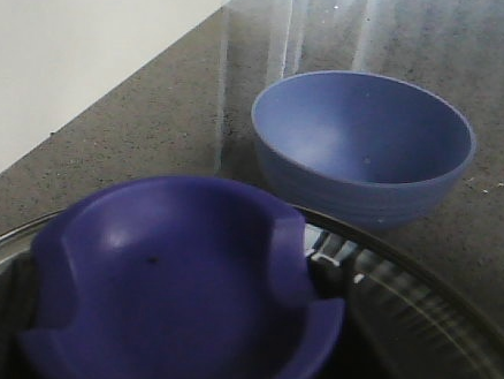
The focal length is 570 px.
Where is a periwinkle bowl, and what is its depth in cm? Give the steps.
Pixel: (183, 321)
Endpoints: (40, 283), (340, 328)
Size in pixels = √((340 − 40)² + (328 − 283)²) = 303 px
Real size ≈ 5.6 cm
Distance = focal length × real size ÷ size in pixels = 570 × 5.6 ÷ 303 = 10.5 cm
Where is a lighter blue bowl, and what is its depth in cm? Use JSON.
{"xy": [365, 149], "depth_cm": 45.8}
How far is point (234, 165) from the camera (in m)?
0.464
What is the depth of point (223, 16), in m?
0.717
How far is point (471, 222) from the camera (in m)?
0.411
